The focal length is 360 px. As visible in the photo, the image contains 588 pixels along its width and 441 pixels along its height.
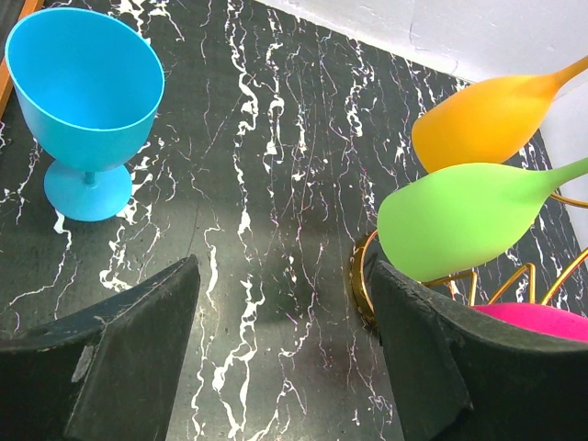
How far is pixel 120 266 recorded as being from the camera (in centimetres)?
33.1

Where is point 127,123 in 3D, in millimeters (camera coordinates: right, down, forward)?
(-121, -75, 271)

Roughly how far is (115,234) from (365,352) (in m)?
0.30

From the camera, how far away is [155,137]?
0.39m

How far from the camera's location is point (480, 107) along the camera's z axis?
11.91 inches

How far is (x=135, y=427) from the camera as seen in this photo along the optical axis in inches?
3.57

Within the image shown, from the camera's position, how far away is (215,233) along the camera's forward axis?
0.38 meters

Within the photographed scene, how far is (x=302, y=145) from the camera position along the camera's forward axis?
479 millimetres

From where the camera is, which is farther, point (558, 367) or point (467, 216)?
point (467, 216)

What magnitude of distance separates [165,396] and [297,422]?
0.943 ft

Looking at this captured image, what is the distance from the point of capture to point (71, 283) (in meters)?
0.31

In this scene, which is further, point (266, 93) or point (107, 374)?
point (266, 93)

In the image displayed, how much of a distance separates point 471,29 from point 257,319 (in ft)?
2.09

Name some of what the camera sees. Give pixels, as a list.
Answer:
- blue glass (84,96)

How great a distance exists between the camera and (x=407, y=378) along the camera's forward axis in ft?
0.34

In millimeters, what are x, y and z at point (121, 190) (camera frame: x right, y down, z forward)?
(-163, -32, 352)
